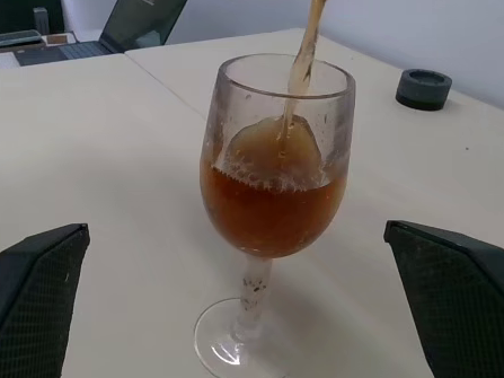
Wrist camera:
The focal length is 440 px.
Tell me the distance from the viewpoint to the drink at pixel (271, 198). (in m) ~0.195 meters
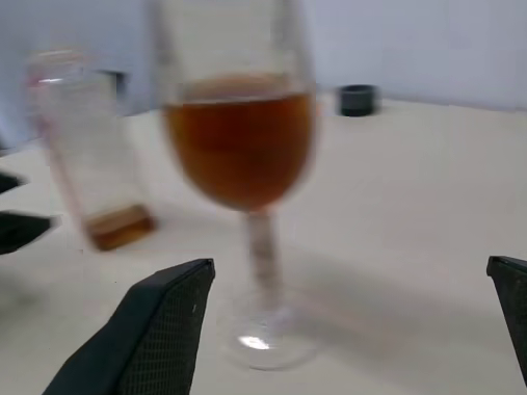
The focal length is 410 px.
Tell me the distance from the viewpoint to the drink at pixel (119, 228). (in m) ~0.357 meters
